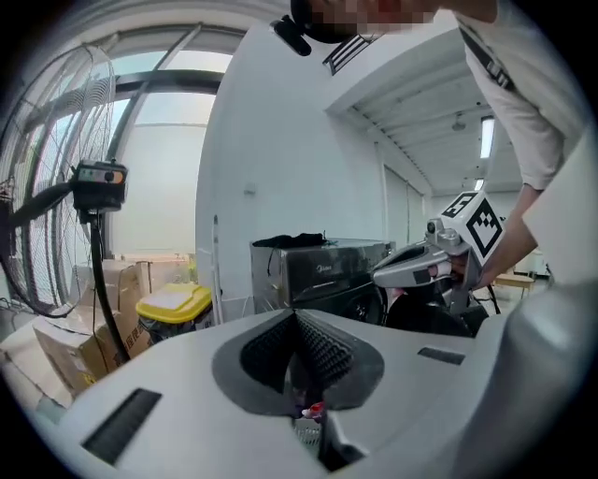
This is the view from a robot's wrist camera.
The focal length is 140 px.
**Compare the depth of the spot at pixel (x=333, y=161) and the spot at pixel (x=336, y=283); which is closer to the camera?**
Looks like the spot at pixel (x=336, y=283).

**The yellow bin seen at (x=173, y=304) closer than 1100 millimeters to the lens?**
Yes

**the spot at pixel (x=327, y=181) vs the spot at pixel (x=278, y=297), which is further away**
The spot at pixel (x=327, y=181) lies farther out.

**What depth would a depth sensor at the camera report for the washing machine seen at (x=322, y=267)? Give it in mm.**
Around 372 millimeters.

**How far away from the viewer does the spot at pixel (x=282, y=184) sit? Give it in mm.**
The depth is 1085 millimeters.

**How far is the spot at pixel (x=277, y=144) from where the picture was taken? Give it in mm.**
Depth: 1039 millimeters.

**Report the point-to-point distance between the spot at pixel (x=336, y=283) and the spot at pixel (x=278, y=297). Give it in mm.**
Just about 172 millimeters.

